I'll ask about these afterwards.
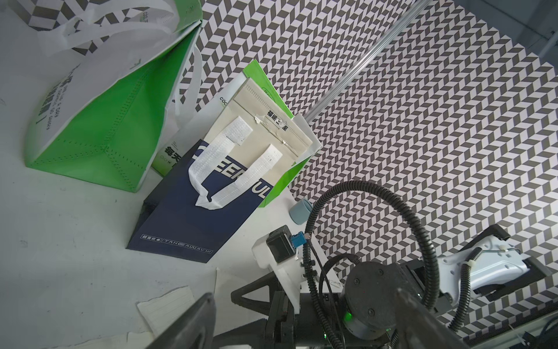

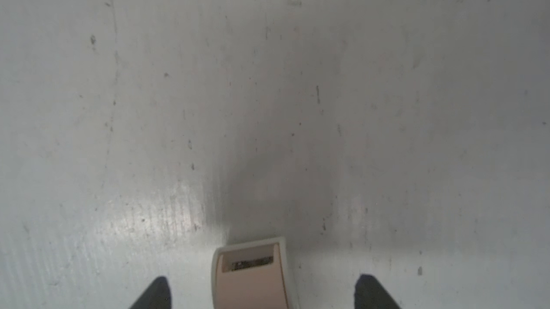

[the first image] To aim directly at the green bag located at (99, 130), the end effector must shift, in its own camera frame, up.
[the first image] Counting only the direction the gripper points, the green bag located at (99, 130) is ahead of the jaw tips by 19.8 cm.
